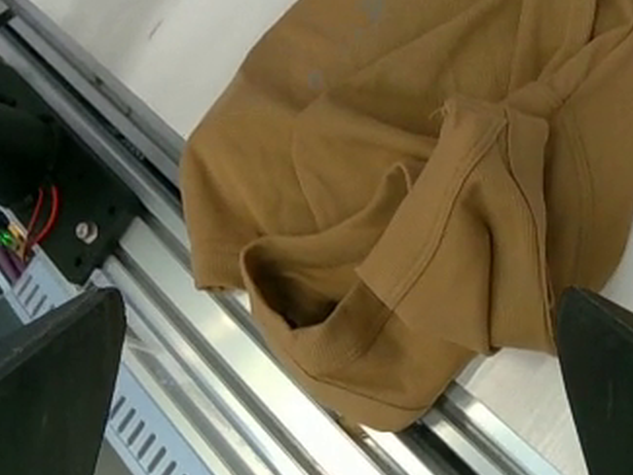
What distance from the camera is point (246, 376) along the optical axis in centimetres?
41.9

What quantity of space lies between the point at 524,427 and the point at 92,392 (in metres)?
0.250

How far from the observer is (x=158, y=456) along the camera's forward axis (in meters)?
0.438

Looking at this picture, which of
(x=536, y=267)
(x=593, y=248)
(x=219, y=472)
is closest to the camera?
(x=536, y=267)

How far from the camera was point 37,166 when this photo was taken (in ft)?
1.648

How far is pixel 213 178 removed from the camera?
433mm

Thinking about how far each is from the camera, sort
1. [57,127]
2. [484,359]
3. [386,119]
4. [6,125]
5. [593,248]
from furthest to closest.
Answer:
[57,127] → [6,125] → [386,119] → [484,359] → [593,248]

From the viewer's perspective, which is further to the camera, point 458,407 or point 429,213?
point 458,407

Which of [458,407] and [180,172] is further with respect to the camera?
[180,172]

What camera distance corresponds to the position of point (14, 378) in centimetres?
10.3

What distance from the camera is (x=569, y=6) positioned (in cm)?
33.7

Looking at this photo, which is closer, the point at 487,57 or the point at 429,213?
the point at 429,213

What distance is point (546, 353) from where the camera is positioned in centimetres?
34.0

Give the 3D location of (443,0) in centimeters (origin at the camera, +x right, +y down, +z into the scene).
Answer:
(6.3, -11.8, 37.3)

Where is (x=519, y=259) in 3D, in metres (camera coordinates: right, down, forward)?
(0.080, 0.009, 0.300)

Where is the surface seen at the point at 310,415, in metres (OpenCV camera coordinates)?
(-0.003, 0.091, 0.394)

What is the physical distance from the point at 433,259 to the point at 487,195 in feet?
0.116

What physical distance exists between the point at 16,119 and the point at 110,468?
223 mm

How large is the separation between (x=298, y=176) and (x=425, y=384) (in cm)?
12.2

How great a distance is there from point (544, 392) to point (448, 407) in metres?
0.048

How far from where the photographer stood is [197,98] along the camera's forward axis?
1.557 ft

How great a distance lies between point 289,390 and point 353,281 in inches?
2.75

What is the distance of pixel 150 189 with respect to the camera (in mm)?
480
